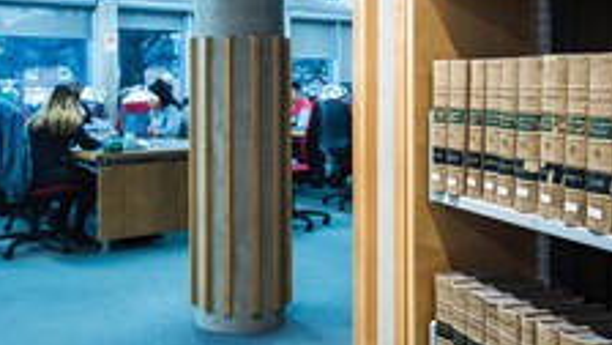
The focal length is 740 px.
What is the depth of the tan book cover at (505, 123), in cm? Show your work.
Edge pixels: (509, 58), (505, 206)
Actual span ≈ 27.5 cm
Span in pixels = √((509 − 505)² + (206 − 58)²) = 148 px
Distance from the camera = focal length × actual span / span in pixels = 740 × 27.5 / 148 = 137.5 cm
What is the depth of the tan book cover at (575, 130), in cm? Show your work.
Edge pixels: (577, 54), (574, 225)
Actual span ≈ 28.0 cm
Span in pixels = √((577 − 574)² + (225 − 54)²) = 171 px
Distance from the camera = focal length × actual span / span in pixels = 740 × 28.0 / 171 = 121.2 cm
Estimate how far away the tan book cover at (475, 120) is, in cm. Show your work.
Edge pixels: (478, 59), (472, 197)
Actual span ≈ 27.3 cm
Span in pixels = √((478 − 472)² + (197 − 59)²) = 138 px
Distance from the camera = focal length × actual span / span in pixels = 740 × 27.3 / 138 = 146.4 cm
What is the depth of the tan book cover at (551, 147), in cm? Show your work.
Edge pixels: (555, 54), (552, 219)
Actual span ≈ 28.1 cm
Span in pixels = √((555 − 552)² + (219 − 54)²) = 165 px
Distance from the camera = focal length × actual span / span in pixels = 740 × 28.1 / 165 = 126.0 cm
